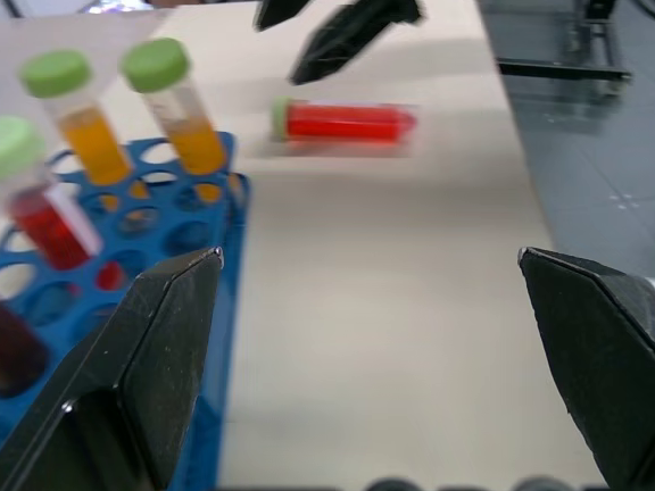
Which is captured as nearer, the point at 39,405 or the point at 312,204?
the point at 39,405

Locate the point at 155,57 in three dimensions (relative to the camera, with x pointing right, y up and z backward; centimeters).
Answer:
(-8.8, 9.6, -22.7)

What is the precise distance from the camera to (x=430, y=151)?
0.342 metres

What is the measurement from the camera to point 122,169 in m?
0.277

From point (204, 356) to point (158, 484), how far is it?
0.024 meters

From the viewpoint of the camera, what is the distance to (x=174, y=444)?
7.3 centimetres

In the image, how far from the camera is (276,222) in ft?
1.004

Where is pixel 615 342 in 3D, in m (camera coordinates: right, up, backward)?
(0.044, -0.015, -0.067)

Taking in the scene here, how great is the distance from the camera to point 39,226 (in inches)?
8.17

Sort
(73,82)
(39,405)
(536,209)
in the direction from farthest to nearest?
(536,209), (73,82), (39,405)

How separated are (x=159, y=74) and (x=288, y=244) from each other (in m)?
0.124

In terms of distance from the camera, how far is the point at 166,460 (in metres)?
0.070

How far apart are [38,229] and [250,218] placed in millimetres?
132

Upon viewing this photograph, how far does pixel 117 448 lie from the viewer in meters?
0.062

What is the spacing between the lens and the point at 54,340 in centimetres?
20.3

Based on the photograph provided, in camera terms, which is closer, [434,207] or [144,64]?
[144,64]

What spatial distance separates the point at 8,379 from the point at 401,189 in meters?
0.245

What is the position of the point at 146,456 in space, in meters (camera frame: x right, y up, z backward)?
(-0.026, -0.031, -0.065)

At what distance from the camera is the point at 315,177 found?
1.095 ft

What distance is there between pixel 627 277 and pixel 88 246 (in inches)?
9.19

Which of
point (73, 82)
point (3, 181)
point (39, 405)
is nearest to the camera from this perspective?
point (39, 405)

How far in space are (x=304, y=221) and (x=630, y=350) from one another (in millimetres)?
249

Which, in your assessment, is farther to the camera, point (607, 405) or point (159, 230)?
point (159, 230)
